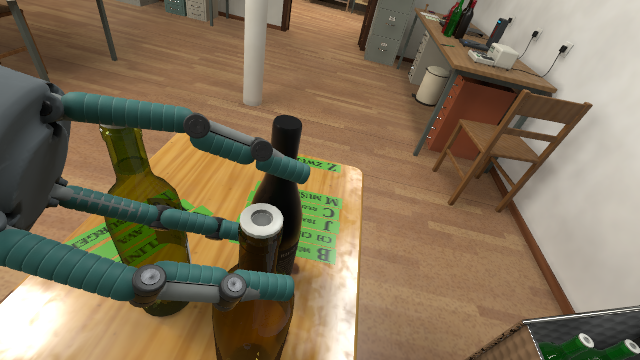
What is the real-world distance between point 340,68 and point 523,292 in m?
3.039

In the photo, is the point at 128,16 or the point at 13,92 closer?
the point at 13,92

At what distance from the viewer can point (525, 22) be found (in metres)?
2.446

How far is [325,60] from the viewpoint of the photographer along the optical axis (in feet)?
12.426

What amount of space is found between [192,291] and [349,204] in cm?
53.0

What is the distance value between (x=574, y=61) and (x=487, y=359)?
1.959m

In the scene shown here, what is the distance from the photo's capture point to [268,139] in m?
2.170

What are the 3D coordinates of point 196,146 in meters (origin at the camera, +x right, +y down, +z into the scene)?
(-0.076, -0.021, 0.178)

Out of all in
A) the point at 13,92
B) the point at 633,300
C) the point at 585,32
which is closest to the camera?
the point at 13,92

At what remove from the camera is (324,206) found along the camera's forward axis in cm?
64.3

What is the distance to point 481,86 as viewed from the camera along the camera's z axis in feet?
6.967

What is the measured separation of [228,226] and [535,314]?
5.889ft

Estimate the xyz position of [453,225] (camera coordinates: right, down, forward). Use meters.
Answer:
(0.849, 0.289, 1.838)

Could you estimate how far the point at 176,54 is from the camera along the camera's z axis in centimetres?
302.7

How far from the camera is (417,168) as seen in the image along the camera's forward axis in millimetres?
2257

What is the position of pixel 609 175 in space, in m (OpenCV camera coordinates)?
(1.434, -0.022, 1.432)

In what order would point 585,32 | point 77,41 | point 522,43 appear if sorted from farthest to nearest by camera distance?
1. point 77,41
2. point 522,43
3. point 585,32

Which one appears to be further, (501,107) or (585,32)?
(501,107)

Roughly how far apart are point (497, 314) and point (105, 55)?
3.637 m

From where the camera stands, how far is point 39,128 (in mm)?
141

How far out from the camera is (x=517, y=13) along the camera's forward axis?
2.601m

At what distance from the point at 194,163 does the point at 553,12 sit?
2754 millimetres

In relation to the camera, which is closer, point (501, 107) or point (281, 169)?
point (281, 169)
